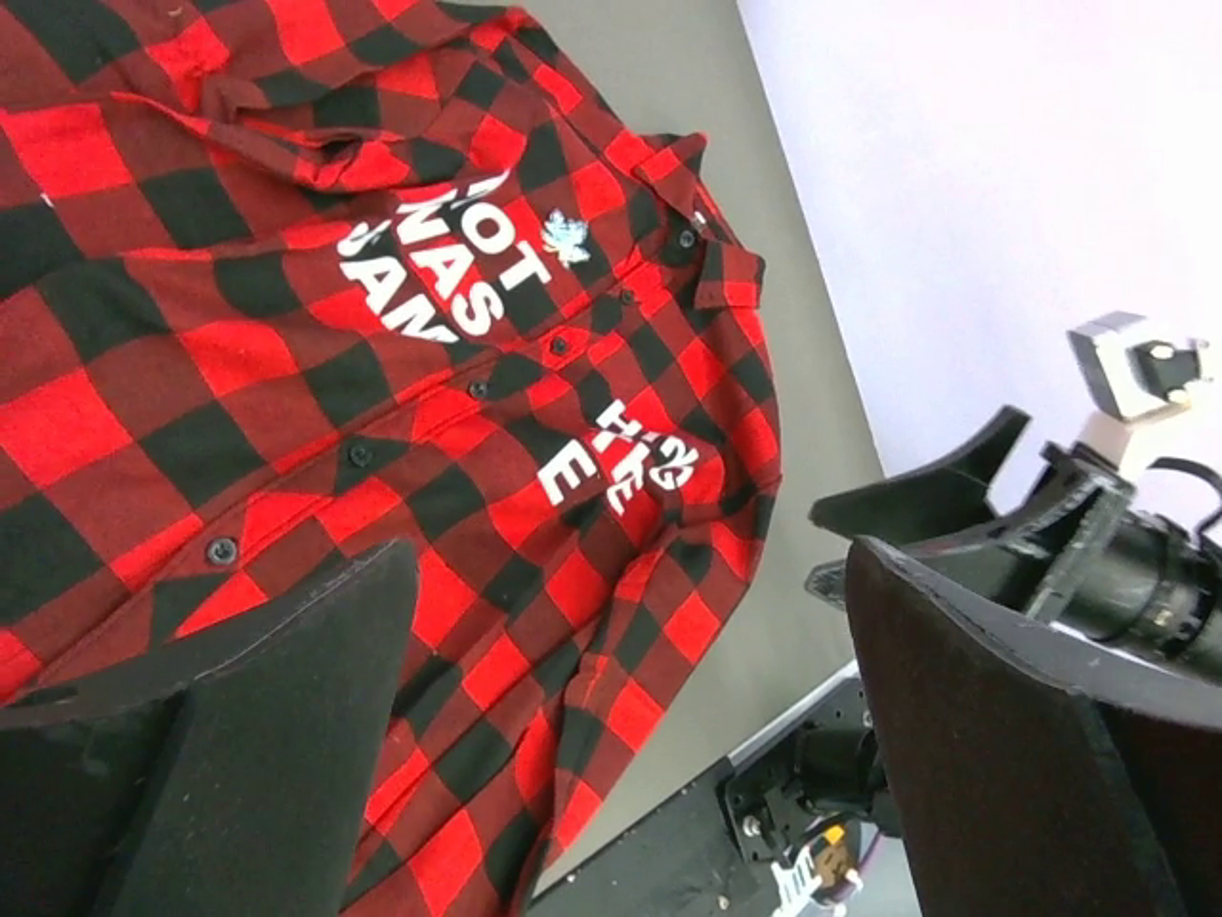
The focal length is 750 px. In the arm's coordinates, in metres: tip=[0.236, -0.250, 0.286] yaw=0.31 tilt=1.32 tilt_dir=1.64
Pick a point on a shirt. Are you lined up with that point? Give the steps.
Shirt: at (354, 285)
Spot straight below the gripper: (240, 653)
Error right in the image: about 0.024 m
Error up in the image: about 0.202 m
Image right, in the arm's axes = (cos(yaw), sin(yaw)) = (cos(0.31), sin(0.31)) = (0.952, 0.305)
Image up, in the arm's axes = (-sin(yaw), cos(yaw)) = (-0.305, 0.952)
Move = error right * image right + error up * image up = 0.024 * (0.952, 0.305) + 0.202 * (-0.305, 0.952) = (-0.039, 0.200) m
Goal = tip + move = (0.236, -0.250) + (-0.039, 0.200) = (0.197, -0.050) m
Length of the move = sqrt((-0.039)^2 + 0.200^2) = 0.204 m
Lined up (within 0.02 m)? 0.204 >= 0.02, so no
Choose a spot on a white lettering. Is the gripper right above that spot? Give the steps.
White lettering: at (569, 459)
Spot straight below the gripper: (240, 653)
Error right in the image: about 0.162 m
Error up in the image: about 0.126 m
Image right, in the arm's axes = (cos(yaw), sin(yaw)) = (cos(0.31), sin(0.31)) = (0.952, 0.305)
Image up, in the arm's axes = (-sin(yaw), cos(yaw)) = (-0.305, 0.952)
Move = error right * image right + error up * image up = 0.162 * (0.952, 0.305) + 0.126 * (-0.305, 0.952) = (0.116, 0.169) m
Goal = tip + move = (0.236, -0.250) + (0.116, 0.169) = (0.352, -0.081) m
Length of the move = sqrt(0.116^2 + 0.169^2) = 0.205 m
Lined up (within 0.02 m)? 0.205 >= 0.02, so no
